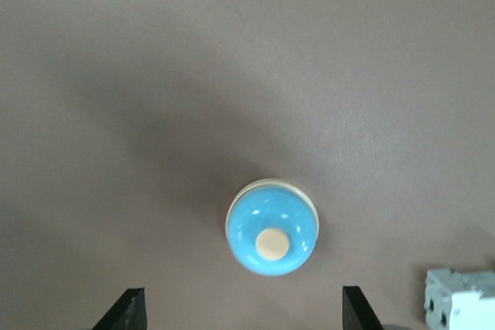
**Question:** Is the white breaker near 487,308 sitting left or right of the fingertips?
(A) left
(B) right
**Answer:** (B)

**Question:** With 0.053 meters more along my pointing direction, would I still be short of the white breaker near 487,308?
(A) No
(B) Yes
**Answer:** (A)

